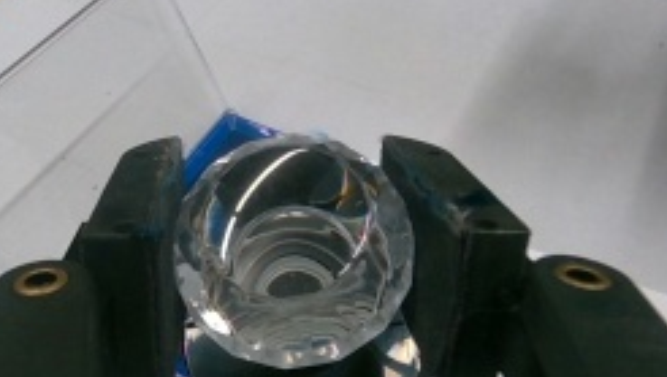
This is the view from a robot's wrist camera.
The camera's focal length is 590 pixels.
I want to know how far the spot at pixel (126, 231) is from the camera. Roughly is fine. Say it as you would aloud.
three inches
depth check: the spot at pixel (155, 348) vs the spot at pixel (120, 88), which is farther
the spot at pixel (120, 88)
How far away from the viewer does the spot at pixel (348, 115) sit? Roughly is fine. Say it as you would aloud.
thirteen inches
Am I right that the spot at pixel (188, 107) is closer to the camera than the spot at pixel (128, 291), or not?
no
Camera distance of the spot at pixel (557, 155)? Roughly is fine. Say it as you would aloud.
twelve inches
